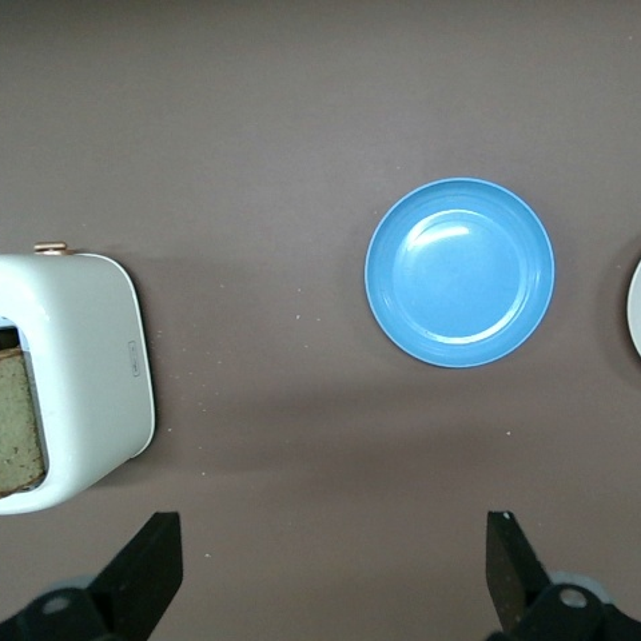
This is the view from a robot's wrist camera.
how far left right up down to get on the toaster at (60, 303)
Correction is 0.252 m to the left and 0.057 m up.
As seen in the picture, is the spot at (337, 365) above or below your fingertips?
In the picture, the spot at (337, 365) is above the fingertips.
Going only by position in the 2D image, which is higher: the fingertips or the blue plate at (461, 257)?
In the 2D image, the blue plate at (461, 257) appears higher than the fingertips.
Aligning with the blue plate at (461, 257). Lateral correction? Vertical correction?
0.109 m to the right and 0.102 m up, then it's aligned.
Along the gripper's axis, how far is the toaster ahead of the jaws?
0.277 m in the pointing direction.
